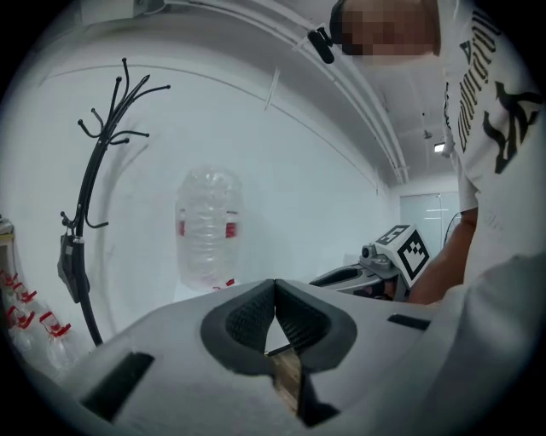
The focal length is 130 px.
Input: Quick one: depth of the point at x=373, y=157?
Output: 204.1 cm
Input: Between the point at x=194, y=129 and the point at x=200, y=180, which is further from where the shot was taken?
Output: the point at x=194, y=129
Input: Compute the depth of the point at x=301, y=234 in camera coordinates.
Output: 100.6 cm
